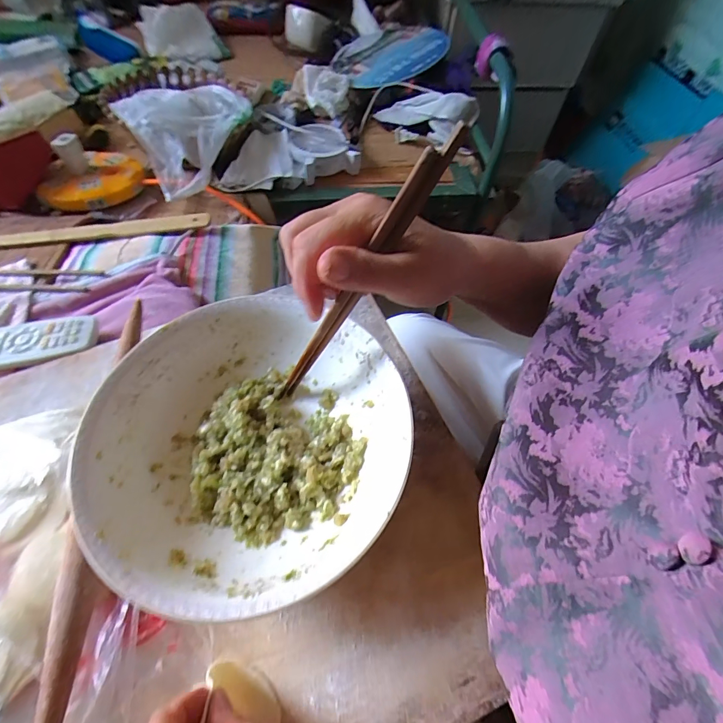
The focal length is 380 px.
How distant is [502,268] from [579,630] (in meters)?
0.210

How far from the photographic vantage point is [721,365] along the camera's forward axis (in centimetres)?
15.8

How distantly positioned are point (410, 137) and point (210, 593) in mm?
873

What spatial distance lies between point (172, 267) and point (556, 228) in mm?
1231

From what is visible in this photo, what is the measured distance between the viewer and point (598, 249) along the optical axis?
246mm

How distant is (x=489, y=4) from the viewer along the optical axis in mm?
910

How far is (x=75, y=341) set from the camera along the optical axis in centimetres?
38.6

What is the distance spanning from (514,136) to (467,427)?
1.155 meters

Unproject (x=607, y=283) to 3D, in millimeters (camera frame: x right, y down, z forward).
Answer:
(155, -49, 242)

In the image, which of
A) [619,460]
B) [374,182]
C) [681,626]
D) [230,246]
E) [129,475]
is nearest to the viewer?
[681,626]

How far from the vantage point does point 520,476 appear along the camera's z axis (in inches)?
7.82

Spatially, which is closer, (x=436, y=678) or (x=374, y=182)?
(x=436, y=678)

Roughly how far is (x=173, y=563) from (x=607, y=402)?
276 mm

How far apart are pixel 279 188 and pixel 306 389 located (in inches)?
21.26

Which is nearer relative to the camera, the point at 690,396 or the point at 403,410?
the point at 690,396

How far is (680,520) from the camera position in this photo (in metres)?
0.167

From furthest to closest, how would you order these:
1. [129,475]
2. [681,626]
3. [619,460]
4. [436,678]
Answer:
[129,475] → [436,678] → [619,460] → [681,626]

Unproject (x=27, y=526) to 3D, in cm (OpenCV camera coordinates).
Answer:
(-23.7, 11.7, 27.0)

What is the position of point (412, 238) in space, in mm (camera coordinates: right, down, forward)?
(29, -70, 218)

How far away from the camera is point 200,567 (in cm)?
24.3

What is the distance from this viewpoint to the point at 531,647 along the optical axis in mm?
171

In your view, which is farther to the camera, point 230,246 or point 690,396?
point 230,246

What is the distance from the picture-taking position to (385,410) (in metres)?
0.282
